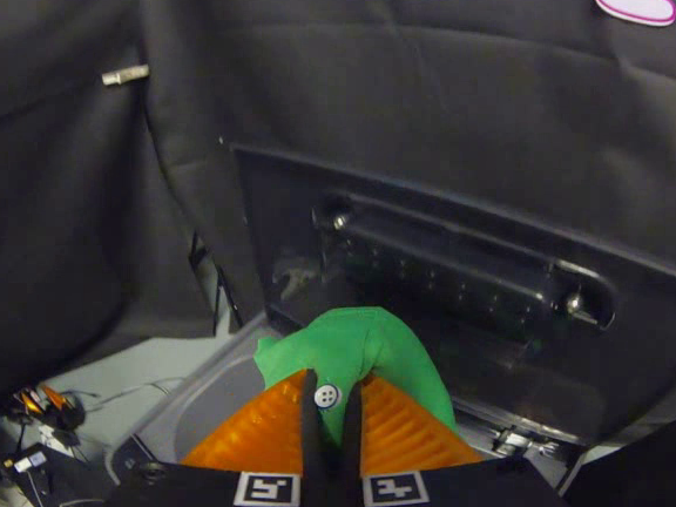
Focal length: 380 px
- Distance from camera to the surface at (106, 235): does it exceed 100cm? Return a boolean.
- false
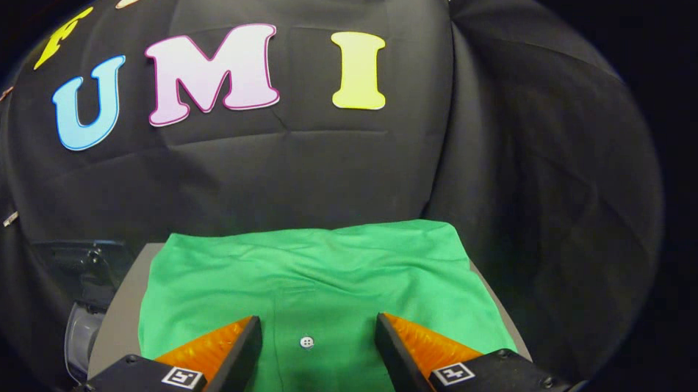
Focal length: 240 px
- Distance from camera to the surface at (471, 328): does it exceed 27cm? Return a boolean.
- false
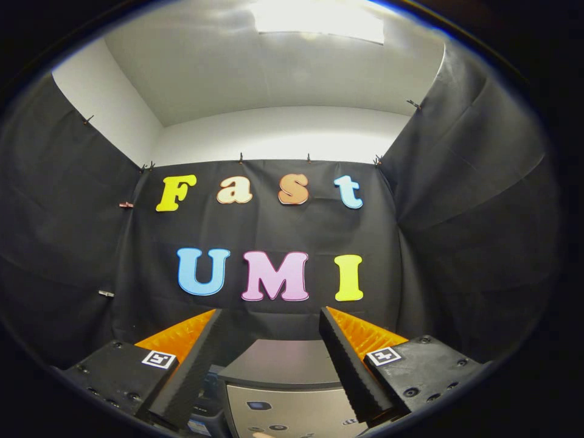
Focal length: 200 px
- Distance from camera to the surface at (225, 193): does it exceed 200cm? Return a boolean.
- false
